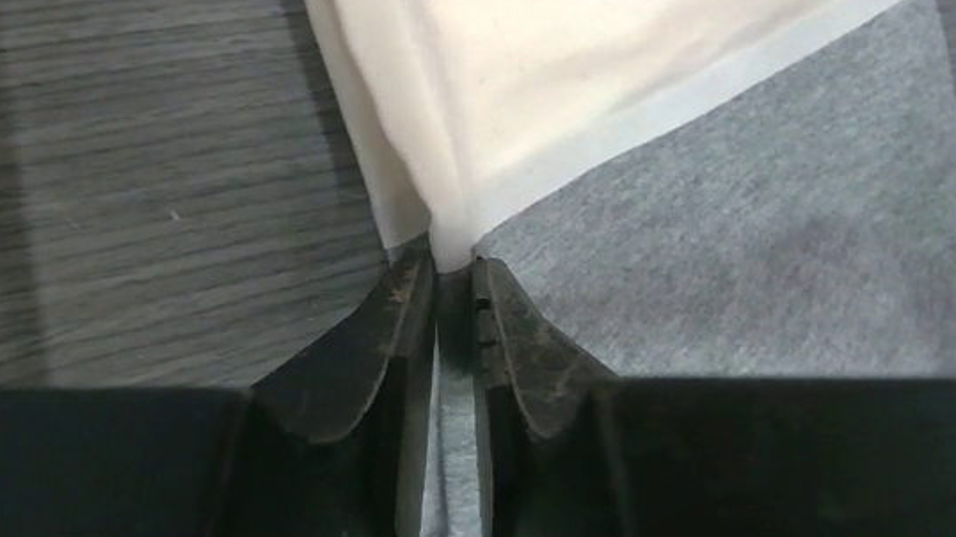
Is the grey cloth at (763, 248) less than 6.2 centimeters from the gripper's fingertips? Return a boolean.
False
